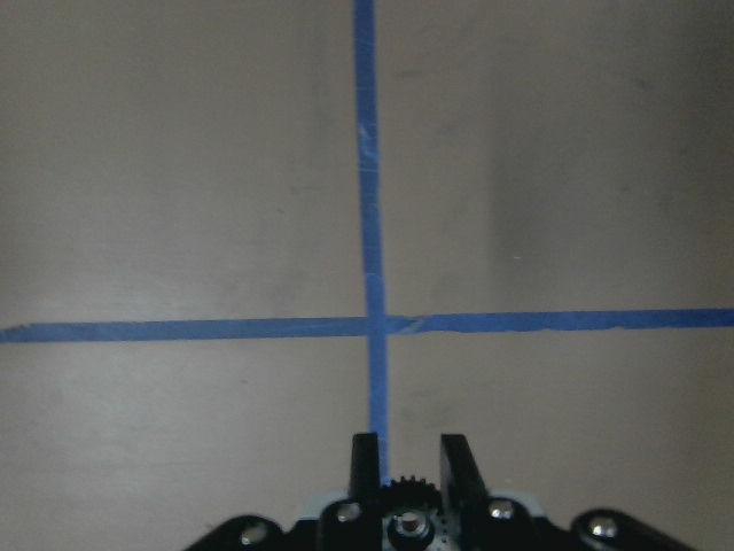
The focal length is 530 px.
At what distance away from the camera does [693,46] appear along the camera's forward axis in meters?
0.248

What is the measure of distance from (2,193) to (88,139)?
51mm

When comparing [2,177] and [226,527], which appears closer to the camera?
[226,527]

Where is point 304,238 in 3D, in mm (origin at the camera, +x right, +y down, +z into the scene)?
(-32, -18, 263)

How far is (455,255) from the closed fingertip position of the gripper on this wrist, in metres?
0.129

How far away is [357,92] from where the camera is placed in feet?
0.821

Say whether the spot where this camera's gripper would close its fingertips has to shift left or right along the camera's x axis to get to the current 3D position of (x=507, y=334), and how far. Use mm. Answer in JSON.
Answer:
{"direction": "right", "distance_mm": 59}

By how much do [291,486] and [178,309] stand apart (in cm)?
11.2

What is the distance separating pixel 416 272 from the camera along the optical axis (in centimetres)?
26.7

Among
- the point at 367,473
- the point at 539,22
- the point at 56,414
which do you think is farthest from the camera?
the point at 56,414

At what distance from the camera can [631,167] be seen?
25.8 cm

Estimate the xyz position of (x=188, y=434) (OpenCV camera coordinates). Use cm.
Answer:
(-9.5, 8.4, 28.1)

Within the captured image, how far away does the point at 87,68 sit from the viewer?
246 mm

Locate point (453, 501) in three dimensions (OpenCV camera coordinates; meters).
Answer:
(0.021, 0.055, 0.131)

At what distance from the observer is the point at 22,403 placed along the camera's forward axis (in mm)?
276

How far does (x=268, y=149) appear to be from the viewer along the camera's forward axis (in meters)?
0.254

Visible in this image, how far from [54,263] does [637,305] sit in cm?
29.3

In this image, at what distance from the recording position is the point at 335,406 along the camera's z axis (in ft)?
0.916

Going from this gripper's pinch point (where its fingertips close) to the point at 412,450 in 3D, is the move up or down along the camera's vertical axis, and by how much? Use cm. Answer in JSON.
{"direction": "down", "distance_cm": 3.6}

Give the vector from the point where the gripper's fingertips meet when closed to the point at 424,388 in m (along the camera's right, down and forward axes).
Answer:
(0.017, 0.001, 0.118)

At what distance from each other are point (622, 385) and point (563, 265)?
73 mm

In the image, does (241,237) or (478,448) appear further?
(478,448)

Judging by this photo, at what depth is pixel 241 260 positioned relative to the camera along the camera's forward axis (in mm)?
264

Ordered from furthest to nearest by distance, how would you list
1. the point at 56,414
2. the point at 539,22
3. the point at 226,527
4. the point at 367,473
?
the point at 56,414, the point at 539,22, the point at 367,473, the point at 226,527

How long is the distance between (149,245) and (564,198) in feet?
0.672

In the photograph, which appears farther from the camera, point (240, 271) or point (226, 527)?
point (240, 271)

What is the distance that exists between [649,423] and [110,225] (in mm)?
295
